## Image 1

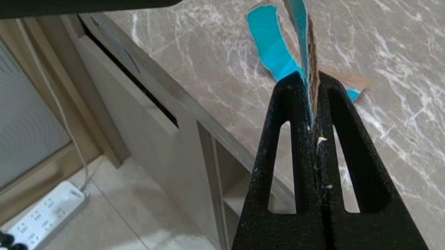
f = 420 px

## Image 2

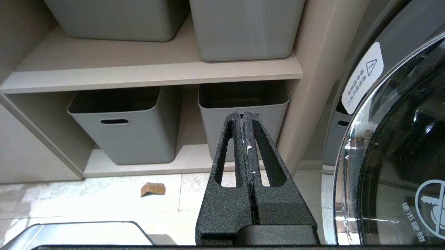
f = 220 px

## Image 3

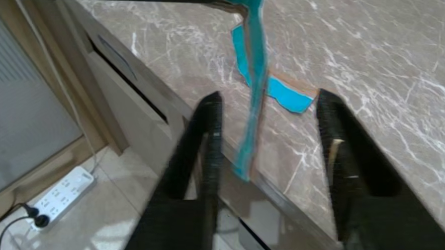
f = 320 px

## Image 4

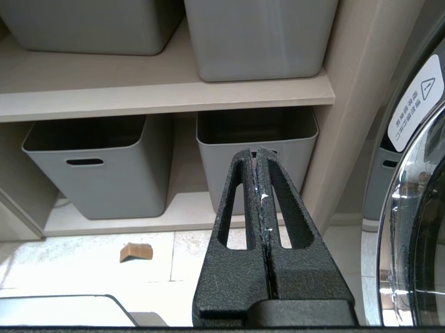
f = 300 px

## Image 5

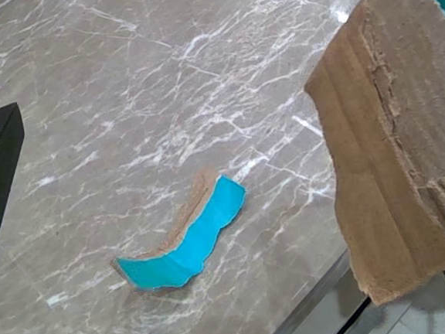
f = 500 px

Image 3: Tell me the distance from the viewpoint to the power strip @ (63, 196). 1134 mm
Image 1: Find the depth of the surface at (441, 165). 302 mm
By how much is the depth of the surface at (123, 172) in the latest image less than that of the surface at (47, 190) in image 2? 436 mm
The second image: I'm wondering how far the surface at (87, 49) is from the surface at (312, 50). 587 mm
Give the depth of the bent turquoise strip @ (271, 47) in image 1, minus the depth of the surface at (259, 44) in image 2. -174 mm
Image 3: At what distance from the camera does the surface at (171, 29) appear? 380 mm
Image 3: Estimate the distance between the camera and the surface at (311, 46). 372 mm
